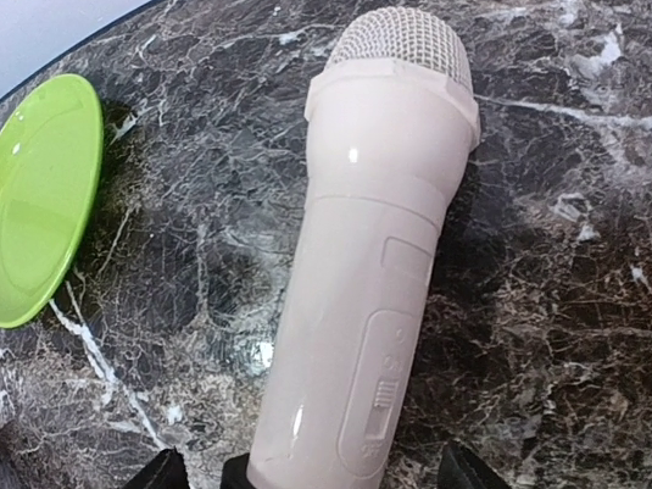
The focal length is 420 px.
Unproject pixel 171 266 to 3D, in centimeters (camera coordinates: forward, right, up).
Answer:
(16.3, -6.3, -0.9)

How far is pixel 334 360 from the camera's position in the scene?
8.6 centimetres

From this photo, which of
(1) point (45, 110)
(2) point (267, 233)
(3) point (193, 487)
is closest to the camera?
(3) point (193, 487)

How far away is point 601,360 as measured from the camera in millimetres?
103

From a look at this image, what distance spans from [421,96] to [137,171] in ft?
0.472

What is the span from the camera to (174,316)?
157mm

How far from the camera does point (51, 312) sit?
188mm

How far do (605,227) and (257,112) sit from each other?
0.442 ft

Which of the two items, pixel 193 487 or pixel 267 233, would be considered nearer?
pixel 193 487

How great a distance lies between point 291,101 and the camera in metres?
0.158

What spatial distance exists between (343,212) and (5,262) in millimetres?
230

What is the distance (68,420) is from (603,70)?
0.917 feet

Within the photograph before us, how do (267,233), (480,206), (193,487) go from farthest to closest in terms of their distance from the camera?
(267,233)
(480,206)
(193,487)

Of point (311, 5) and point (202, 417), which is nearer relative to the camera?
point (202, 417)

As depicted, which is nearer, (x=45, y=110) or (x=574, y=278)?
(x=574, y=278)

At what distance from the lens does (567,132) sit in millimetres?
120

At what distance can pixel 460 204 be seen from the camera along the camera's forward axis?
12.8 cm

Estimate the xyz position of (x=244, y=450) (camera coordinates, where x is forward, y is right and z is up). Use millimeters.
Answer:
(136, -29, -74)

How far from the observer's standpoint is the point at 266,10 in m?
0.176

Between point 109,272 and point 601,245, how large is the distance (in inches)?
7.76

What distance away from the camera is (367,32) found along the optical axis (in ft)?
0.331

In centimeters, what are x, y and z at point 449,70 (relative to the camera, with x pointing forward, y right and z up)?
(9.7, 3.1, 4.4)

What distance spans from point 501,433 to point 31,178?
27.0 centimetres
